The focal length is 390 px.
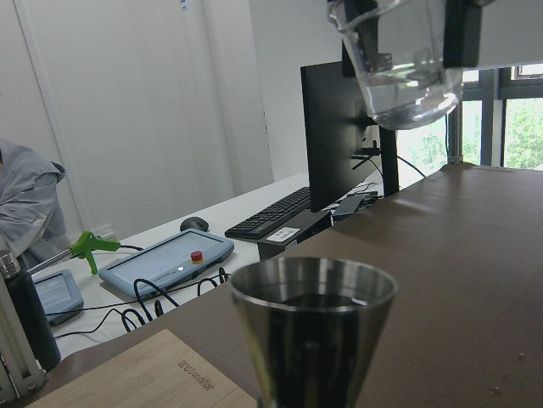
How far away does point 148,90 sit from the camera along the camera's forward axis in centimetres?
255.5

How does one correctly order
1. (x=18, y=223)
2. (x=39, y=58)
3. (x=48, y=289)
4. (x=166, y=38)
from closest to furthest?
1. (x=48, y=289)
2. (x=18, y=223)
3. (x=39, y=58)
4. (x=166, y=38)

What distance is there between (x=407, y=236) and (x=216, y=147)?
6.390 feet

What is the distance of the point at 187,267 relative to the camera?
0.956 m

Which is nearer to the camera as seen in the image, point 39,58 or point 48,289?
point 48,289

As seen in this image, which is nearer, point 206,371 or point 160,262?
point 206,371

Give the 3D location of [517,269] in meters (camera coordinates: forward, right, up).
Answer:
(0.624, 0.389, -0.099)

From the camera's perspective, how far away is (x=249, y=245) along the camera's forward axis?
3.602ft

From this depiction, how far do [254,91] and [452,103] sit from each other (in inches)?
87.41

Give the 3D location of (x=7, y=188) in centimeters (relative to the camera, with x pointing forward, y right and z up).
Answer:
(112.4, -75.7, 5.1)

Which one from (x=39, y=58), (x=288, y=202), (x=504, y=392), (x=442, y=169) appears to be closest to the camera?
(x=504, y=392)

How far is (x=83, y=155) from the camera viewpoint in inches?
92.31

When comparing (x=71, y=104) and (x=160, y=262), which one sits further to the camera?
(x=71, y=104)

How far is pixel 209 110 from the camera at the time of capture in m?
2.505

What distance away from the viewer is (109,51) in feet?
7.736

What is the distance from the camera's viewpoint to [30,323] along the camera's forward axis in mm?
674

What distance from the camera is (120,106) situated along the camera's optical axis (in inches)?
96.31

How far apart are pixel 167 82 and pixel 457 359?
2558 millimetres

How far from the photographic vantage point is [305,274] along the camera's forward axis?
0.435 feet

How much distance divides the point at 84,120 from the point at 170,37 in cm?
79.2

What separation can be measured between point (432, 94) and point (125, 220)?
2.623m

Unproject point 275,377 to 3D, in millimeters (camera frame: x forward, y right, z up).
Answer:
(102, 1, -44)

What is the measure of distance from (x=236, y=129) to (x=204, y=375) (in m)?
2.143
